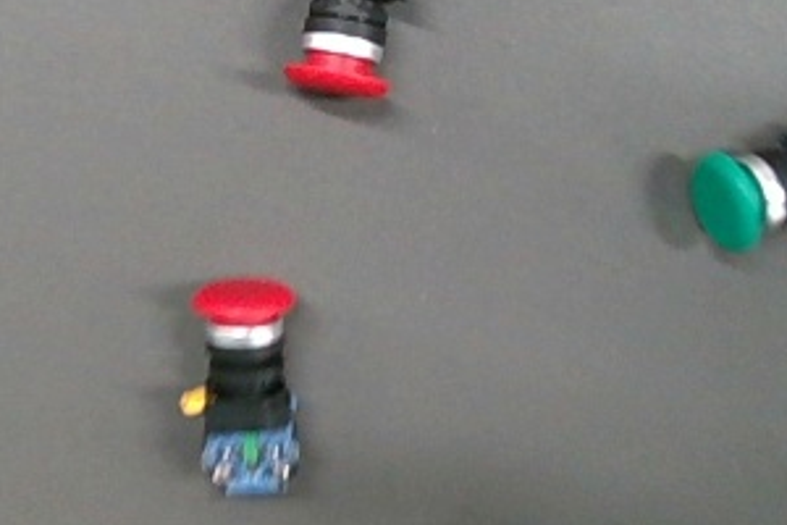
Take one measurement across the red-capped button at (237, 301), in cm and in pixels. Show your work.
Actual size ≈ 3.7 cm
Opposite edges: (192, 301), (295, 301)
Size in the image = 295 − 192 = 103 px
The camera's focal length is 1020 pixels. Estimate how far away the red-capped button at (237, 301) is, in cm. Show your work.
Distance from the camera = focal length × actual size / size in the image = 1020 × 3.7 / 103 = 36.6 cm
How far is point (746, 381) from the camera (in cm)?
40.8
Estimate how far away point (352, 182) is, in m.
0.389
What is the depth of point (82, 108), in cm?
38.1
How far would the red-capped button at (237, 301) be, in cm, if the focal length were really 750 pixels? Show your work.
Distance from the camera = focal length × actual size / size in the image = 750 × 3.7 / 103 = 26.9 cm
